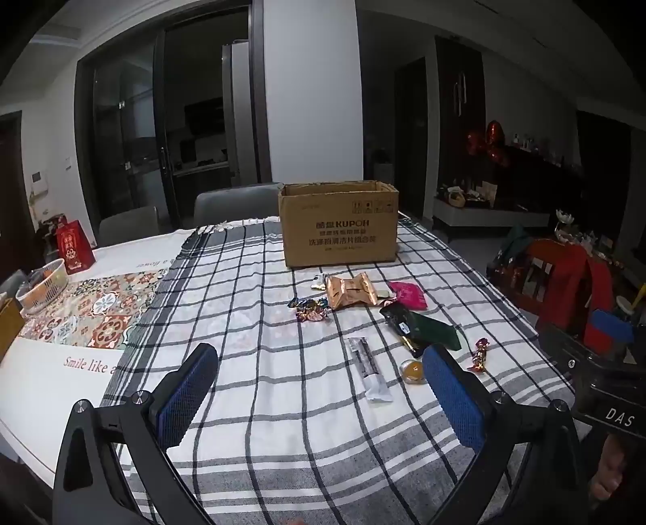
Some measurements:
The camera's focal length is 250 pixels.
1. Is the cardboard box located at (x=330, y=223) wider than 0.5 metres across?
no
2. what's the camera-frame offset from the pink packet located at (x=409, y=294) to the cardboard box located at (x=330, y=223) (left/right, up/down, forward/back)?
left by 0.124 metres / up by 0.130 metres / forward by 0.083 metres
